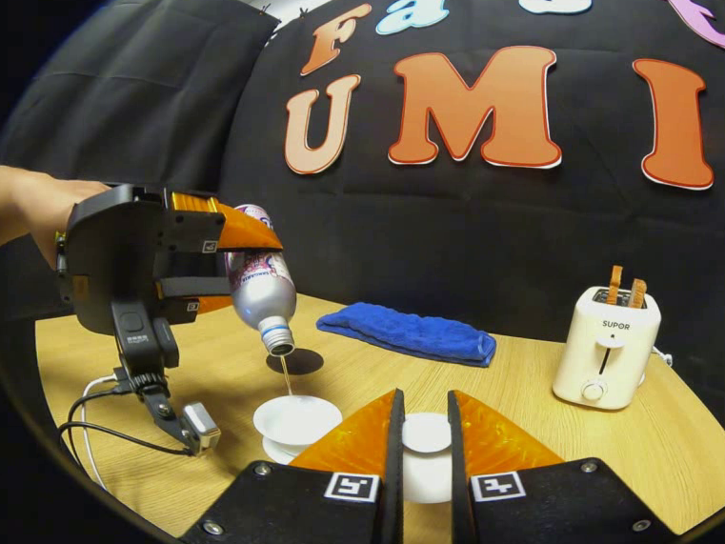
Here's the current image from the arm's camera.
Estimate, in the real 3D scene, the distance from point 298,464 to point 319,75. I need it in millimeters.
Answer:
Around 989 millimeters.
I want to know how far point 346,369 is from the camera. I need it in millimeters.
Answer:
Around 449 millimeters.
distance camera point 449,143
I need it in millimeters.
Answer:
Around 509 millimeters.
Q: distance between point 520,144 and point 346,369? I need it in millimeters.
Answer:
Around 508 millimeters.
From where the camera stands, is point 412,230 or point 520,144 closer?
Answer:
Point 520,144.
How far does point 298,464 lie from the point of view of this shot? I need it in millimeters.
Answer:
Around 86 millimeters.
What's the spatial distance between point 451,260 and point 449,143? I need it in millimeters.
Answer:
Around 258 millimeters.
